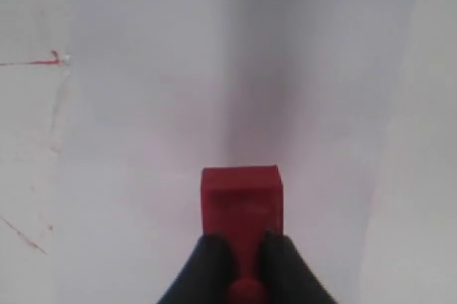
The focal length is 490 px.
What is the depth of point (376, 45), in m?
0.149
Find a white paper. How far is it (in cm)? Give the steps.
Position in the image: (215, 59)
Endpoints: (70, 128), (381, 137)
Size in the image = sqrt((381 - 70)**2 + (137 - 128)**2) = 311 px
Physical size ~ 9.7 cm
Depth = focal length * physical size / size in the image = 490 * 9.7 / 311 = 15.3 cm
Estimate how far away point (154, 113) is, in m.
0.149
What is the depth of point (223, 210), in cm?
11.6
